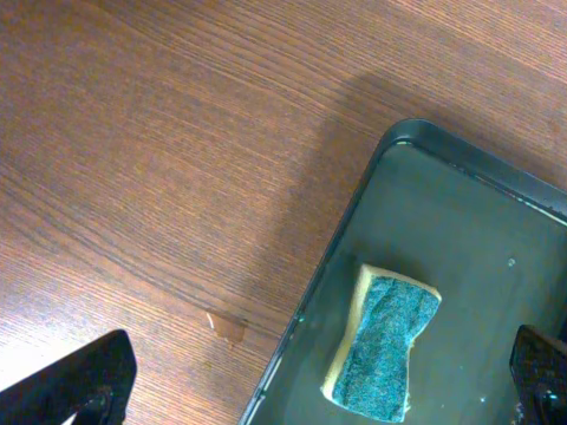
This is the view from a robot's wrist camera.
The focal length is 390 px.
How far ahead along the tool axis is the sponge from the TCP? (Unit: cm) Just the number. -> 12.7
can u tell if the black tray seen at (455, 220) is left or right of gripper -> right
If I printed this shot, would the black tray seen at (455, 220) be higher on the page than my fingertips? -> yes
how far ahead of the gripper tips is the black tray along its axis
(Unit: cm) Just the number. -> 18.2
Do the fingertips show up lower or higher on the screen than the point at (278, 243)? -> lower
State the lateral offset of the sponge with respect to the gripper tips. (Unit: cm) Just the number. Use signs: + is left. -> -4.5
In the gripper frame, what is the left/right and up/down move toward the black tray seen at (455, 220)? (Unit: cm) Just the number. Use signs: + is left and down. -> [-9.6, 5.7]
